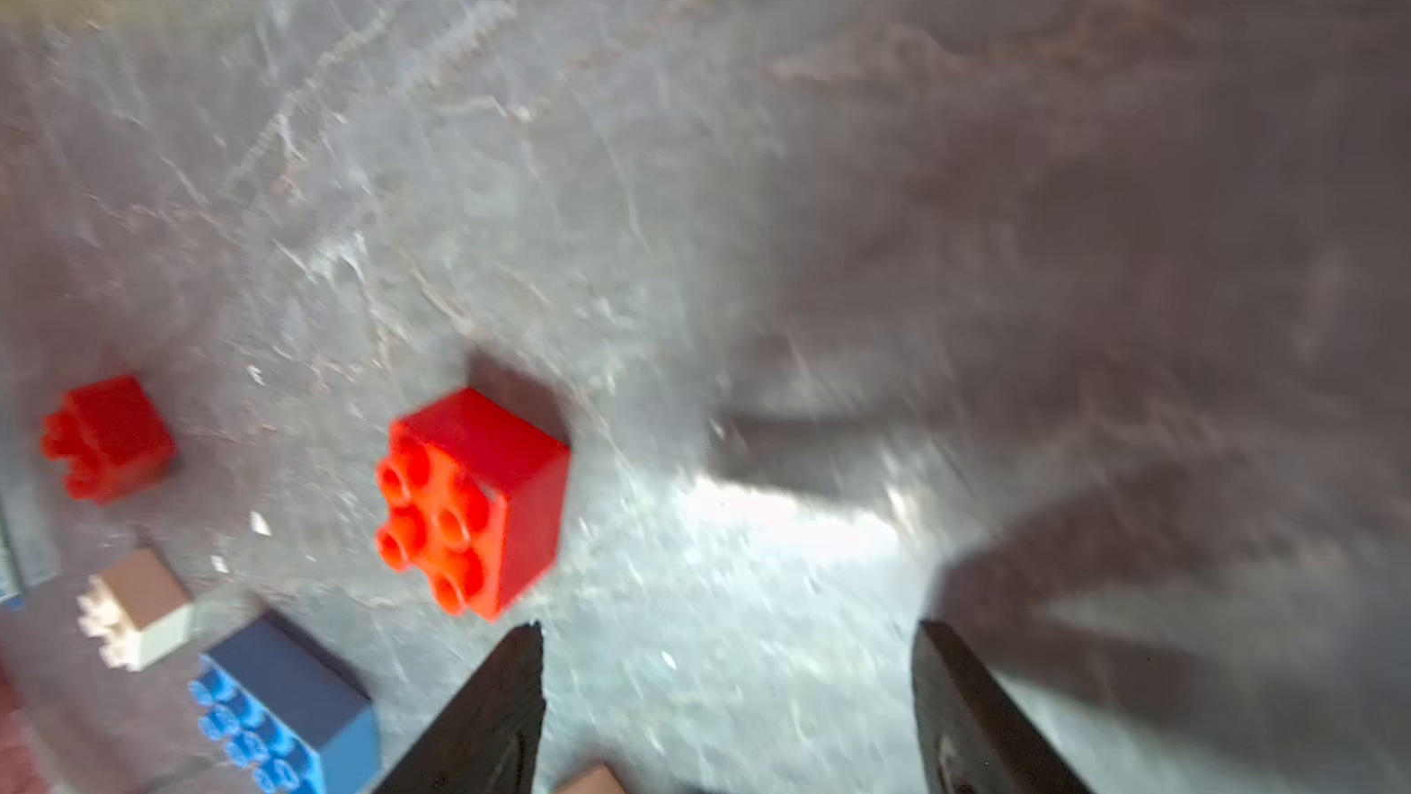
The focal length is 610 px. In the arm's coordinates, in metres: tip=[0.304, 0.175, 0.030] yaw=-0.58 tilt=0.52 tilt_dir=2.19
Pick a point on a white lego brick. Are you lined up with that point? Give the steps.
White lego brick: at (133, 607)
Spot straight below the gripper: (776, 585)
Error right in the image ≈ -0.271 m
Error up in the image ≈ -0.099 m
Image right, in the arm's axes = (cos(yaw), sin(yaw)) = (cos(-0.58), sin(-0.58)) = (0.836, -0.548)
Image up, in the arm's axes = (-sin(yaw), cos(yaw)) = (0.548, 0.836)
Move = error right × image right + error up × image up = -0.271 × (0.836, -0.548) + (-0.099) × (0.548, 0.836) = (-0.281, 0.066) m
Target = tip + move = (0.304, 0.175) + (-0.281, 0.066) = (0.023, 0.241) m
Length of the move = √((-0.281)² + 0.066²) = 0.289 m
Lined up (within 0.02 m)? 0.289 ≥ 0.02, so no
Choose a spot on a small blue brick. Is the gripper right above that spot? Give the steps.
Small blue brick: at (289, 723)
Spot straight below the gripper: (776, 585)
Error right in the image ≈ -0.157 m
Error up in the image ≈ -0.094 m
Image right, in the arm's axes = (cos(yaw), sin(yaw)) = (cos(-0.58), sin(-0.58)) = (0.836, -0.548)
Image up, in the arm's axes = (-sin(yaw), cos(yaw)) = (0.548, 0.836)
Move = error right × image right + error up × image up = -0.157 × (0.836, -0.548) + (-0.094) × (0.548, 0.836) = (-0.183, 0.007) m
Target = tip + move = (0.304, 0.175) + (-0.183, 0.007) = (0.121, 0.182) m
Length of the move = √((-0.183)² + 0.007²) = 0.183 m
Lined up (within 0.02 m)? 0.183 ≥ 0.02, so no
